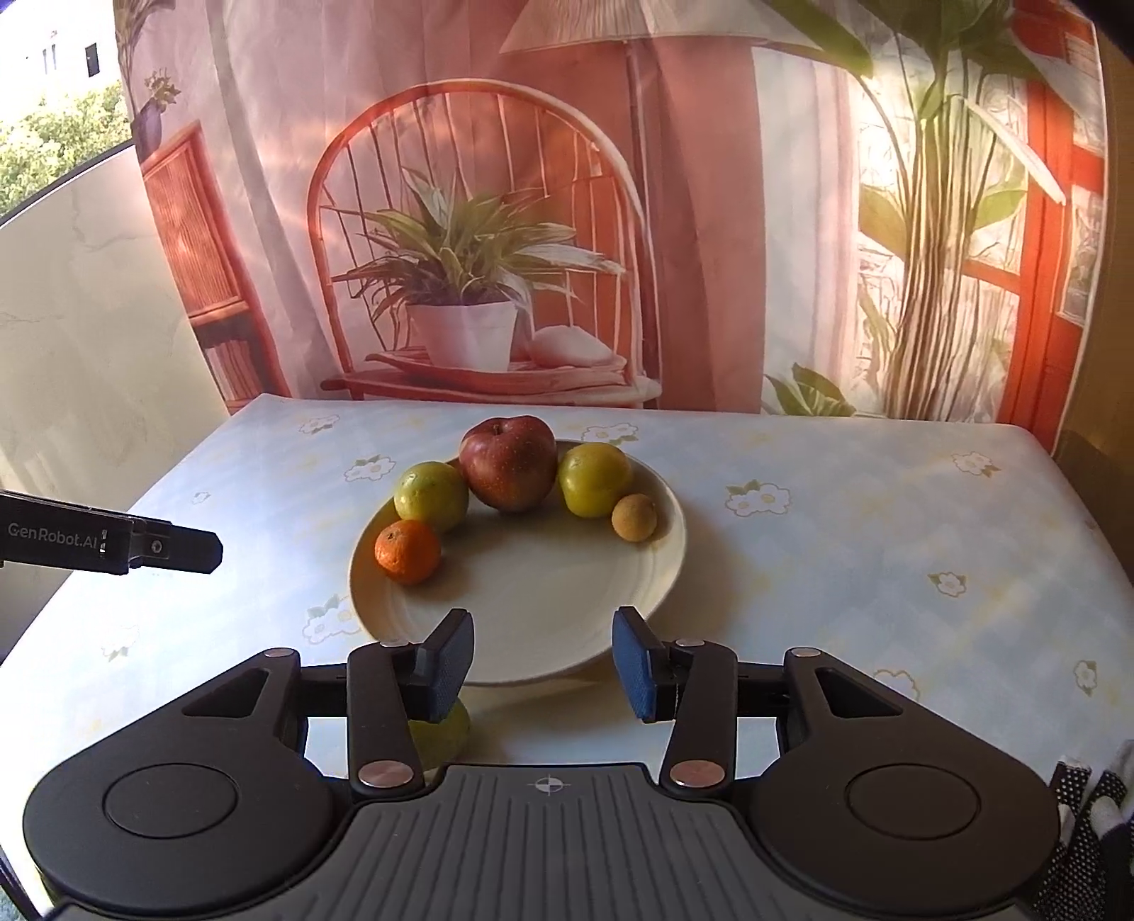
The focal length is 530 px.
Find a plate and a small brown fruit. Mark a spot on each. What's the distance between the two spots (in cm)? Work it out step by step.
Plate: pixel (541, 580), depth ≈ 30.1 cm
Small brown fruit: pixel (636, 516), depth ≈ 30.2 cm
Offset in the image plane ≈ 6.6 cm
Depth offset = 30.2 - 30.1 = 0.1 cm
Total distance = √(offset in the image plane² + depth offset²) = √(6.6² + 0.1²) = 6.6 cm
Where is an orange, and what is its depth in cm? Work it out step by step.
Location: (407, 548)
Edges: (387, 527), (429, 575)
Apparent size = √((429 - 387)² + (575 - 527)²) = 64 px
Physical size ≈ 3.8 cm
Depth = focal length · physical size / apparent size = 530 · 3.8 / 64 = 31.5 cm
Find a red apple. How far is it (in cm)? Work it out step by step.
Location: (509, 458)
Edges: (461, 468), (557, 461)
Apparent size = √((557 - 461)² + (468 - 461)²) = 96 px
Physical size ≈ 6.0 cm
Depth = focal length · physical size / apparent size = 530 · 6.0 / 96 = 33.1 cm
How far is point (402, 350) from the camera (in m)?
0.636
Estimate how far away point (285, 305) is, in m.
0.635
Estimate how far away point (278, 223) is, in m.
0.552
